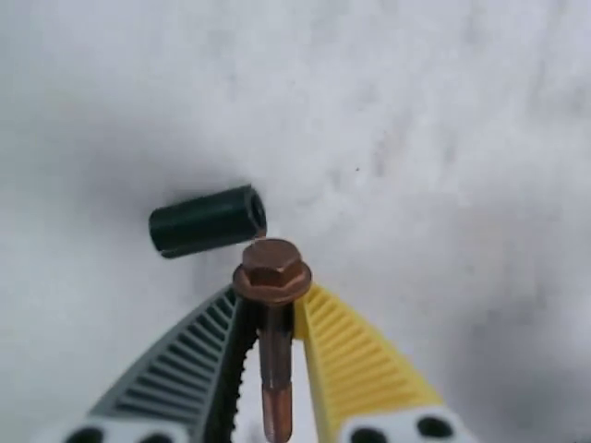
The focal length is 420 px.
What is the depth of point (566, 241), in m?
0.149
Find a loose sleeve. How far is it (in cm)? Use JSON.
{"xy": [208, 221], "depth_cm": 13.4}
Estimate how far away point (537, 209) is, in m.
0.142
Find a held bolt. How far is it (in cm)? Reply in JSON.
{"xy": [274, 361], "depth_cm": 12.3}
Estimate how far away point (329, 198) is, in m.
0.143
